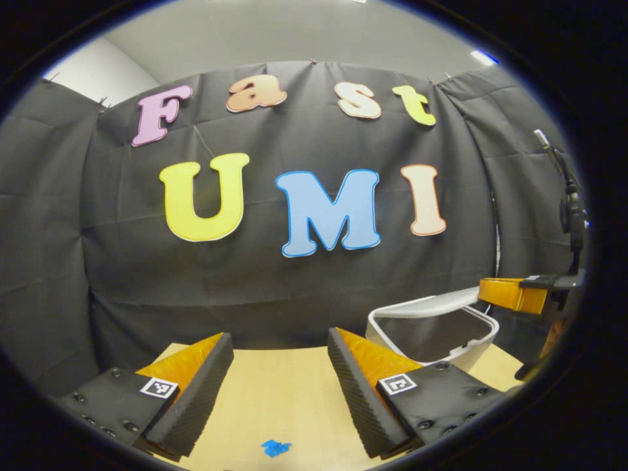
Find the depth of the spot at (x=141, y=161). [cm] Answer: About 55.0 cm
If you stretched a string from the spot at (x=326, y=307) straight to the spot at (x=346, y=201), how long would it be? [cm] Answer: About 39.3 cm
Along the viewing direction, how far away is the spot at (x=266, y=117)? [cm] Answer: About 62.0 cm
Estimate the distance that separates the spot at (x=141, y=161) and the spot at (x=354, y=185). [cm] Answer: About 79.7 cm
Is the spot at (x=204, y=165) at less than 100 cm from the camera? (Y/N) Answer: Y
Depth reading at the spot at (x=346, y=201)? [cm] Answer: About 65.1 cm
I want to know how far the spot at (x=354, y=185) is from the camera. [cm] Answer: About 65.7 cm
